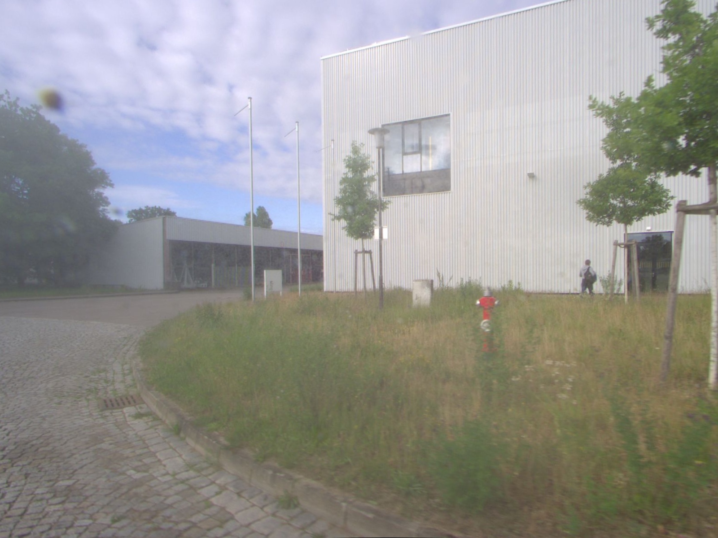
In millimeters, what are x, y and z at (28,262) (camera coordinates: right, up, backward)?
(-27789, 548, -38996)

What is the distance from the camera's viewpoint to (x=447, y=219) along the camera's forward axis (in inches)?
969

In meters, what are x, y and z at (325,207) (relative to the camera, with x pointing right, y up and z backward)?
(-2.08, 3.76, -28.33)

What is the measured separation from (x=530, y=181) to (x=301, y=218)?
39.1 ft

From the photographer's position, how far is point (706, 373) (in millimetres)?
5462

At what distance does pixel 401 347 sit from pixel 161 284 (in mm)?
31759

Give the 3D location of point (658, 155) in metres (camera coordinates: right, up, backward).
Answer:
(3.23, 1.18, -4.57)

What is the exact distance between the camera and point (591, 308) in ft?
36.8

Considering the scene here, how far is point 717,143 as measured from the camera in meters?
4.41

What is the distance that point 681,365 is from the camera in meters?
5.80

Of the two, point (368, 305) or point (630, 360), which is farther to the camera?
point (368, 305)

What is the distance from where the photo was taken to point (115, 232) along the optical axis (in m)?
36.9

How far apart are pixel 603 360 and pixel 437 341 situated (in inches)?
123

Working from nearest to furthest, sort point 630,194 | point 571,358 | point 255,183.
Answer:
point 571,358 → point 630,194 → point 255,183

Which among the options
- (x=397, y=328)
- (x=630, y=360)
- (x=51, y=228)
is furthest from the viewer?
(x=51, y=228)

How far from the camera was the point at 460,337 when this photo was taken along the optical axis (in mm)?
8691

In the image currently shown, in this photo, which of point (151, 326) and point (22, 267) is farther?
point (22, 267)

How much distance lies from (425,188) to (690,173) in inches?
813

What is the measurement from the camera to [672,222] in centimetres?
1963

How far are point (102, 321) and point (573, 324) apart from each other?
13.6 m

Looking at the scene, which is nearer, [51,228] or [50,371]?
[50,371]

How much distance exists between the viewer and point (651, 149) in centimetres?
458

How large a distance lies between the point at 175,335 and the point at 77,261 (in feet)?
105
